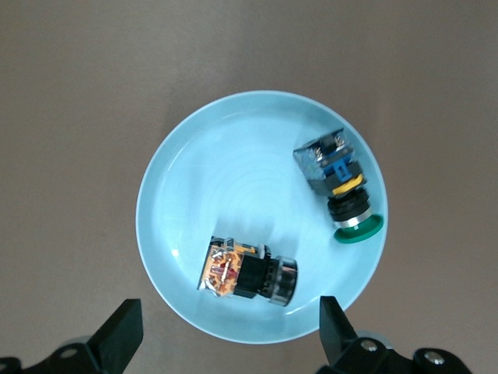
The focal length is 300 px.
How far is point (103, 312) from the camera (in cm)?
22.6
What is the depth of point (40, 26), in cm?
20.7
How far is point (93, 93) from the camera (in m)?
0.215
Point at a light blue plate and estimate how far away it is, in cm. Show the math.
Position in the image: (223, 177)
Edge pixels: (261, 91), (261, 343)
Apparent span = 343 - 91 = 252 px
Physical span ~ 18.6 cm
Depth = focal length * physical span / apparent span = 300 * 18.6 / 252 = 22.1 cm
